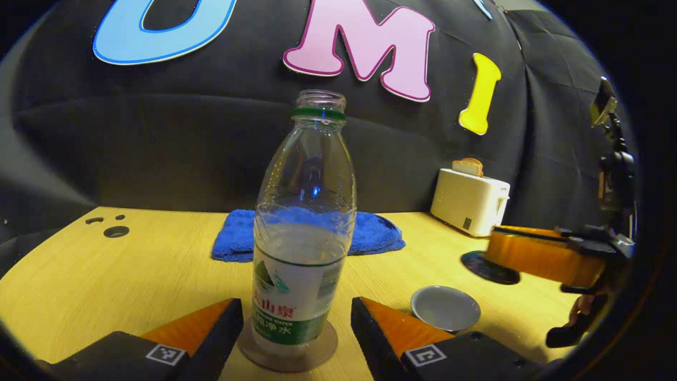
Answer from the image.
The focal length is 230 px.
(1) Judging by depth only, is the point at (427, 346) nearer to the viewer than the label at (291, 311)?
a. No b. Yes
Solution: b
(2) Find out if the point at (395, 202) is farther than 80 centimeters from the camera
a. No b. Yes
Solution: a
(3) Does the camera see the point at (374, 249) from a shorter distance than the point at (425, 129)?
a. Yes b. No
Solution: a
(4) depth of the point at (213, 221)
a. 38 centimeters b. 196 centimeters c. 113 centimeters d. 66 centimeters
Solution: a
(5) Please tell me the depth of the point at (268, 116) as seen from the camera.
a. 66 centimeters b. 37 centimeters c. 204 centimeters d. 116 centimeters
Solution: b
(6) How much distance lies between the point at (425, 129) and the label at (291, 311), point to point?
a. 26 centimeters b. 38 centimeters c. 18 centimeters d. 54 centimeters
Solution: d
